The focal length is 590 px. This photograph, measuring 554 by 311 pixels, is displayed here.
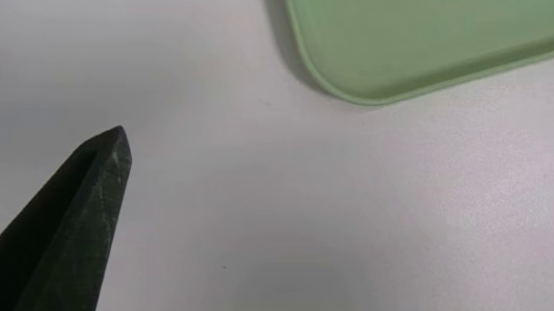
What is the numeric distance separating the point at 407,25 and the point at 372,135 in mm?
53

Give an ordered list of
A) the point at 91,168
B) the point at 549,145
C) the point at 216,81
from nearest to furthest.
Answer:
the point at 91,168 → the point at 216,81 → the point at 549,145

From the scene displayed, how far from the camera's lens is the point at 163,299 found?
270 mm

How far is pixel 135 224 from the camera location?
26.5cm

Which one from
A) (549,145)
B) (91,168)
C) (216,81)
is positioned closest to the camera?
(91,168)

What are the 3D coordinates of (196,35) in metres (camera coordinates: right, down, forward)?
(-0.035, -0.052, 0.259)

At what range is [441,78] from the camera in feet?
0.89

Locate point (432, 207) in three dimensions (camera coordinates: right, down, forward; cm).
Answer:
(7.5, 2.5, 28.0)

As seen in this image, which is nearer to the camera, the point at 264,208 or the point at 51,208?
the point at 51,208

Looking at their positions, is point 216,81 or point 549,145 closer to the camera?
point 216,81

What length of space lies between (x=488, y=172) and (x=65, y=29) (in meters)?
0.20

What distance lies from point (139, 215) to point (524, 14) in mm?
201

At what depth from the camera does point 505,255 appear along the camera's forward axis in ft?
0.94

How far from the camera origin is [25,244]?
90 mm

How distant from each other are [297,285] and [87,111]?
0.404 ft

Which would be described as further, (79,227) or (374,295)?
(374,295)

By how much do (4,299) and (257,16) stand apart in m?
0.20

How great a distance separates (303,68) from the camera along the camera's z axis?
0.874 ft

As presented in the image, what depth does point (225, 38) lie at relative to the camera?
0.856 ft

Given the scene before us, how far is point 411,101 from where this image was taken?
0.895 feet

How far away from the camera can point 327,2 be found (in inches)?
10.29

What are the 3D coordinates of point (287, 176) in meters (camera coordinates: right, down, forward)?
(0.005, 0.010, 0.270)

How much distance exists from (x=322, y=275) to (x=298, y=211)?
0.110ft
